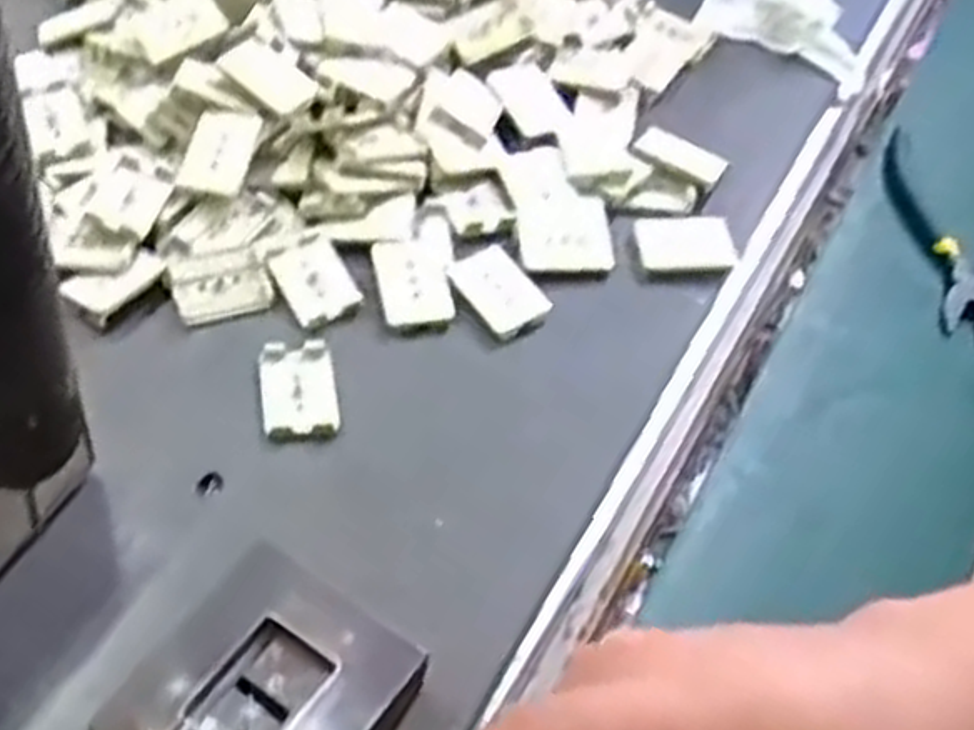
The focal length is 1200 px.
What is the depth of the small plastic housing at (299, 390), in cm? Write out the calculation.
Edge pixels: (305, 339), (305, 441)
True size ≈ 3.8 cm
Apparent size = 441 - 339 = 102 px
Depth = focal length * true size / apparent size = 1200 * 3.8 / 102 = 44.7 cm
